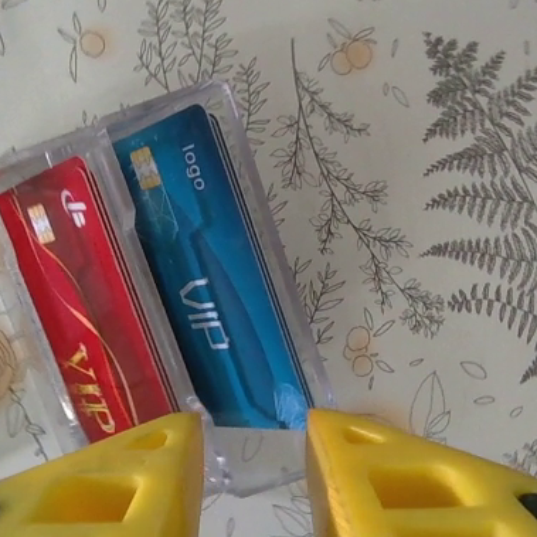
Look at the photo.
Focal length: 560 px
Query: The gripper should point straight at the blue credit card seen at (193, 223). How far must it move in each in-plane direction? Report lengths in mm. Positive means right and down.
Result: [-15, -13]
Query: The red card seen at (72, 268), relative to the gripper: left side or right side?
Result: left
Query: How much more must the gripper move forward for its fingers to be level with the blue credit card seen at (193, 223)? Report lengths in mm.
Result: 59
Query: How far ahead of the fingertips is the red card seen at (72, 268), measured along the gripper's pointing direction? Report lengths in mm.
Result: 63
